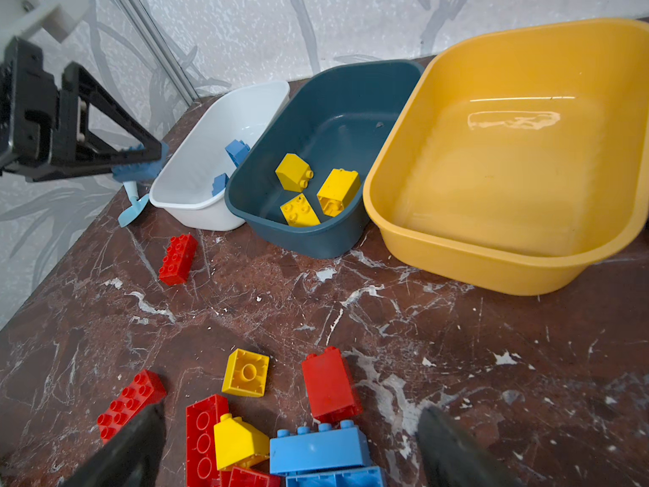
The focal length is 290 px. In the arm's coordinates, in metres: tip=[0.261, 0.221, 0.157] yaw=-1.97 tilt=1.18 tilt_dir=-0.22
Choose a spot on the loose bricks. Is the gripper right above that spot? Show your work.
Loose bricks: at (318, 448)
Going straight down, the gripper lands at: (359, 456)
Offset right in the image ≈ -0.027 m
Offset up in the image ≈ 0.005 m
Image right, in the arm's axes = (cos(yaw), sin(yaw)) = (cos(-1.97), sin(-1.97)) = (-0.389, -0.921)
Image up, in the arm's axes = (-sin(yaw), cos(yaw)) = (0.921, -0.389)
Move = offset right · image right + offset up · image up = -0.027 · (-0.389, -0.921) + 0.005 · (0.921, -0.389) = (0.015, 0.023) m
Goal = tip + move = (0.261, 0.221) + (0.015, 0.023) = (0.276, 0.244) m
Length of the move = √(0.015² + 0.023²) = 0.027 m
Lined up (within 0.02 m)? 0.027 ≥ 0.02, so no
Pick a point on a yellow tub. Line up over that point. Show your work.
Yellow tub: at (514, 119)
Going straight down, the gripper lands at: (359, 456)
Offset right in the image ≈ 0.202 m
Offset up in the image ≈ 0.268 m
Image right, in the arm's axes = (cos(yaw), sin(yaw)) = (cos(-1.97), sin(-1.97)) = (-0.389, -0.921)
Image up, in the arm's axes = (-sin(yaw), cos(yaw)) = (0.921, -0.389)
Move = offset right · image right + offset up · image up = 0.202 · (-0.389, -0.921) + 0.268 · (0.921, -0.389) = (0.168, -0.290) m
Goal = tip + move = (0.261, 0.221) + (0.168, -0.290) = (0.429, -0.069) m
Length of the move = √(0.168² + (-0.290)²) = 0.335 m
Lined up already (within 0.02 m)? 0.335 ≥ 0.02, so no
